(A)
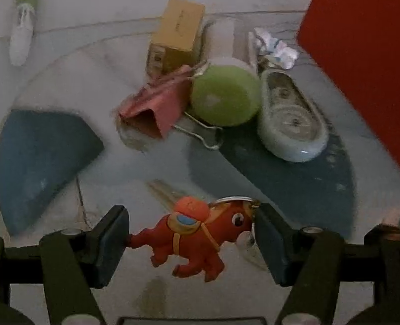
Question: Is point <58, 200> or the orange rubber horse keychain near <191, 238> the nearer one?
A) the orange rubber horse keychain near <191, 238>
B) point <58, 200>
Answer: A

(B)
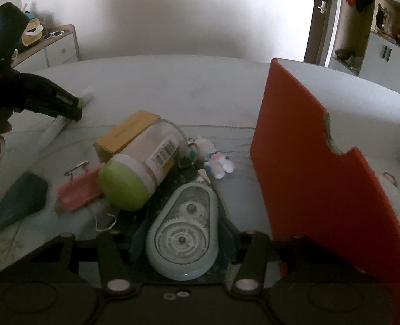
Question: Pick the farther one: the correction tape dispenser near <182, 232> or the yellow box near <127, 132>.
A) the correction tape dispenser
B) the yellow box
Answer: B

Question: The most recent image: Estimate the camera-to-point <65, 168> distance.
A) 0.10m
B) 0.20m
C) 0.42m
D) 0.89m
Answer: B

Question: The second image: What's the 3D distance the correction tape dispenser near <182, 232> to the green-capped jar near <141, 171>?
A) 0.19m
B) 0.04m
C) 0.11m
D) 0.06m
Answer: D

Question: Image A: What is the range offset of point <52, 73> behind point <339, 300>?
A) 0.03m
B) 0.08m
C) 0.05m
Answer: C

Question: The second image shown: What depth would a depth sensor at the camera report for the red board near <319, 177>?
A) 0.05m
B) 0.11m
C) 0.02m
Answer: B

